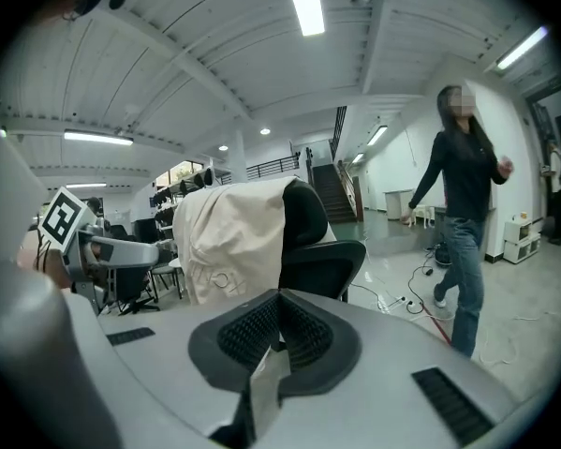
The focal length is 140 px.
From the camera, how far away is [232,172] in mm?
2497

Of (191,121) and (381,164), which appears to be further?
(381,164)

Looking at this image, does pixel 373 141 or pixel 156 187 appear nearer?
pixel 373 141

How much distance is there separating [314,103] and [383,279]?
284.2 cm

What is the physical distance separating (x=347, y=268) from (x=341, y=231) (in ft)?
9.588

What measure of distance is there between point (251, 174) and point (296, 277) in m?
8.247

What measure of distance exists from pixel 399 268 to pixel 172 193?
418.7cm

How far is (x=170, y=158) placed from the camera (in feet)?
10.134

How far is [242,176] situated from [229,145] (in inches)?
27.47

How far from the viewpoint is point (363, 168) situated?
4551mm

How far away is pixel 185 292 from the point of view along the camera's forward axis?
1.839m

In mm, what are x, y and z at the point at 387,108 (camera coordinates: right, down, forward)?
(2364, -2556, 2097)

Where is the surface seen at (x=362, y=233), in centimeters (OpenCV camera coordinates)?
(162.3, 19.4, 254.9)

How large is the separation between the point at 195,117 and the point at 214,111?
394 millimetres

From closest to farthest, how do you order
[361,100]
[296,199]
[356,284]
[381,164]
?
[296,199] → [356,284] → [361,100] → [381,164]

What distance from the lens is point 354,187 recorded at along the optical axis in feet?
11.819

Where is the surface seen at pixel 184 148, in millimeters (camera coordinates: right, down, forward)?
(-2423, -1874, 2872)

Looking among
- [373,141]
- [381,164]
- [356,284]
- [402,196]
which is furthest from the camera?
[381,164]

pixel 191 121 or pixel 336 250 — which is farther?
pixel 191 121

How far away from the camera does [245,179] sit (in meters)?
2.539

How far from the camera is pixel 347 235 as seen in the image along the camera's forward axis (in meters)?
2.649

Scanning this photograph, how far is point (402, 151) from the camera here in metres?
2.581

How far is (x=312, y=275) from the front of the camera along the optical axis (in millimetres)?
362
